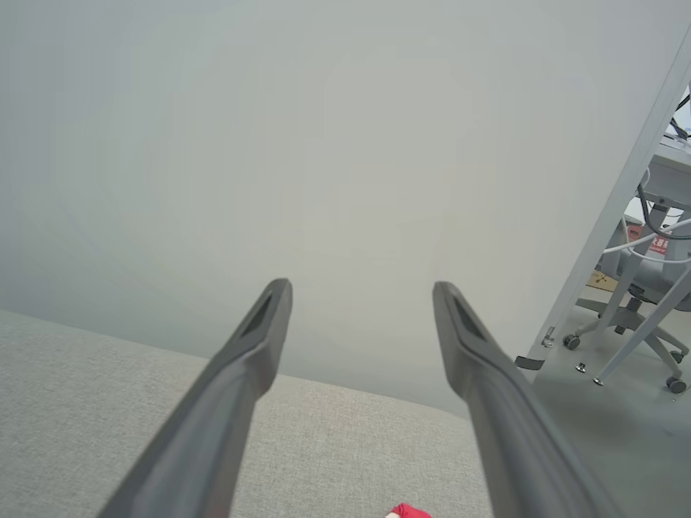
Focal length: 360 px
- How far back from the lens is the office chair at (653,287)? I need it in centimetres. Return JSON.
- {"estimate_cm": 134.6}
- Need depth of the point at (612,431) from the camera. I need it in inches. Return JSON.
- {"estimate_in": 44.9}
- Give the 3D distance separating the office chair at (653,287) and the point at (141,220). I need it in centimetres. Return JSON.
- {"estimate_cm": 173.5}
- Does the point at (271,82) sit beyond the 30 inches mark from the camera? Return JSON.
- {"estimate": false}
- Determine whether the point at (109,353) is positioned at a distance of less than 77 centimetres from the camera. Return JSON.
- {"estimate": true}
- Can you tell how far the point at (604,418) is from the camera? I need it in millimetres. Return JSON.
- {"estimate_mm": 1192}
